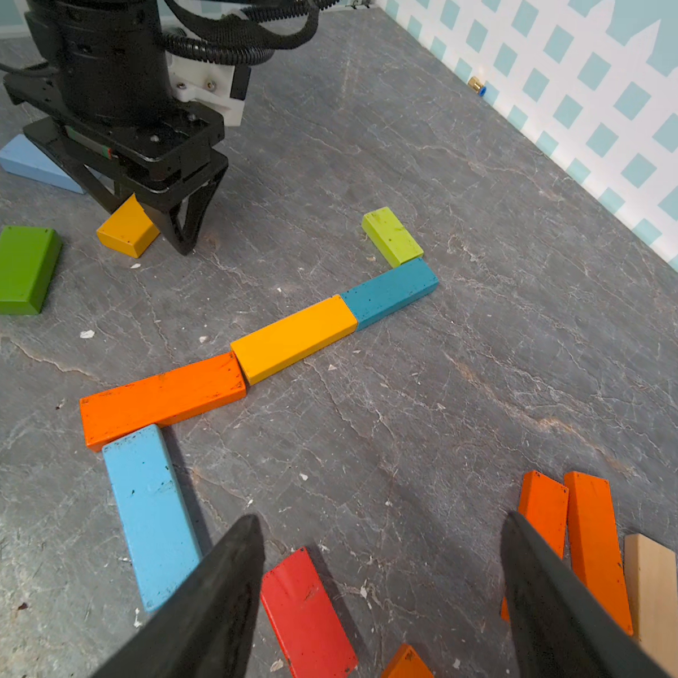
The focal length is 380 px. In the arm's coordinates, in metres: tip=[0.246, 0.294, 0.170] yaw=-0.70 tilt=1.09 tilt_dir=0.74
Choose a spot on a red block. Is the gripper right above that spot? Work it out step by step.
Red block: at (305, 611)
Going straight down, the gripper lands at: (318, 582)
Gap right in the image: about -0.005 m
Gap up in the image: about -0.012 m
Image right, in the arm's axes = (cos(yaw), sin(yaw)) = (cos(-0.70), sin(-0.70)) = (0.765, -0.644)
Image up, in the arm's axes = (-sin(yaw), cos(yaw)) = (0.644, 0.765)
Move = gap right * image right + gap up * image up = -0.005 * (0.765, -0.644) + (-0.012) * (0.644, 0.765) = (-0.012, -0.006) m
New position = tip + move = (0.246, 0.294) + (-0.012, -0.006) = (0.234, 0.288) m
Distance to move = sqrt((-0.012)^2 + (-0.006)^2) = 0.013 m
Lined up (within 0.02 m)? 0.013 < 0.02, so yes
